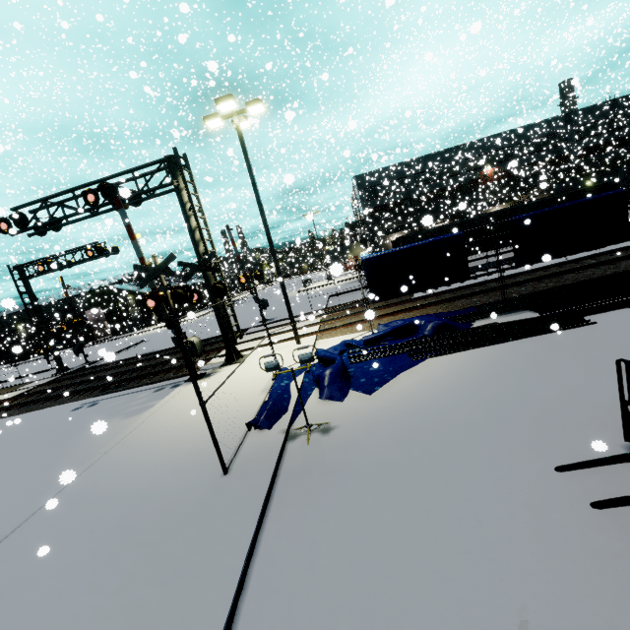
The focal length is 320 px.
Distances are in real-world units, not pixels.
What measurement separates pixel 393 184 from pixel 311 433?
51.9 metres

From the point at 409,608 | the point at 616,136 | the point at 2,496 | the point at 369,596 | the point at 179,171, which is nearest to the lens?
the point at 409,608

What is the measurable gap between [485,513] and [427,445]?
154cm

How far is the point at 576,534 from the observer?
133 inches

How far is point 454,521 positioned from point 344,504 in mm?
1493

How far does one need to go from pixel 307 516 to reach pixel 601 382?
583 centimetres

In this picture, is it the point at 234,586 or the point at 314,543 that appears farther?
the point at 314,543

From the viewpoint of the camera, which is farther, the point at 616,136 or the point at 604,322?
the point at 616,136

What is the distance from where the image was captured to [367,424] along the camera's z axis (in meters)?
6.51

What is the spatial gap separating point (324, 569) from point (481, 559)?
5.73 feet

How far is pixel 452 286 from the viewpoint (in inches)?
707

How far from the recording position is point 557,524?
3.52 m

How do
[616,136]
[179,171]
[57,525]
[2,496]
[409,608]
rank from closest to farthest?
[409,608], [57,525], [2,496], [179,171], [616,136]

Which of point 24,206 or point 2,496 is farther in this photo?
point 24,206

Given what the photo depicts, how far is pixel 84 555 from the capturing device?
4.75 meters

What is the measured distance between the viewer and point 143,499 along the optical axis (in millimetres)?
5742

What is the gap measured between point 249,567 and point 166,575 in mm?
1066

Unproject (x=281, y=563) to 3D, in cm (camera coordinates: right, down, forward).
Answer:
(-42, 310, 393)

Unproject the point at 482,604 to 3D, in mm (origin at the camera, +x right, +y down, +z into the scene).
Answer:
(1580, 2729, 2965)

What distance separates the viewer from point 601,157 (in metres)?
47.8

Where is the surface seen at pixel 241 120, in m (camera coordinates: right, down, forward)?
(-3.05, -8.09, 13.11)

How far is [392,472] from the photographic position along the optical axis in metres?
4.98

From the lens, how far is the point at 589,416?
506 centimetres
